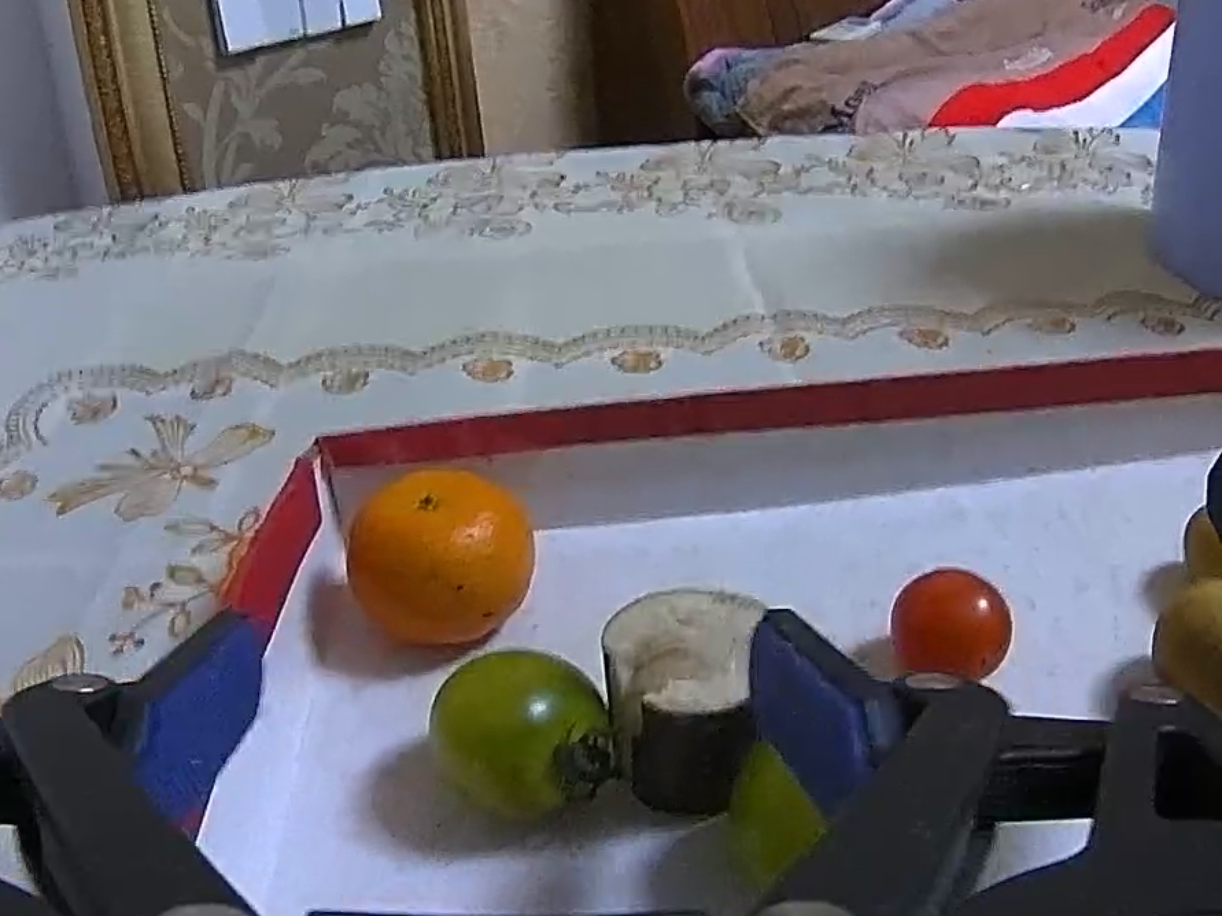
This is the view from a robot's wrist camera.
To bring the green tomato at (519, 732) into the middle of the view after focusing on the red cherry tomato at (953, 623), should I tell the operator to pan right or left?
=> Left
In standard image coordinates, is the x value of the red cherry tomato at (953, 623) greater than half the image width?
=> Yes
